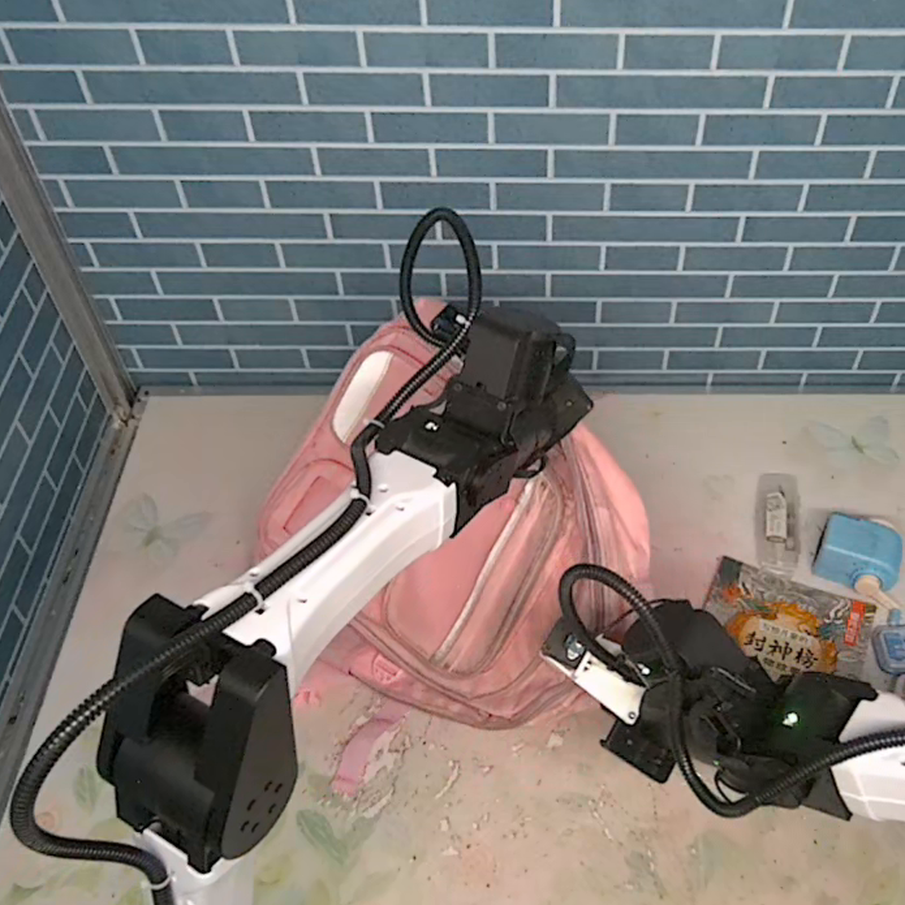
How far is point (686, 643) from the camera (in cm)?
62.1
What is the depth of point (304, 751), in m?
0.927
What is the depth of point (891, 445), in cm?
119.3
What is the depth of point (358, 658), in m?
0.961
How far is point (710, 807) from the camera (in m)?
0.633
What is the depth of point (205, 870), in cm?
52.8
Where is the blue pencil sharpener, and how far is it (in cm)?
(850, 547), 102.5 cm
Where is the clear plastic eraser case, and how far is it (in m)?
(780, 495), 1.116 m
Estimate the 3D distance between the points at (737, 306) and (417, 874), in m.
0.736
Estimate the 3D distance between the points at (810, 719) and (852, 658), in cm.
41.4
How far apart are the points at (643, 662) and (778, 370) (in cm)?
71.5
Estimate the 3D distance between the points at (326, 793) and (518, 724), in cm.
19.6
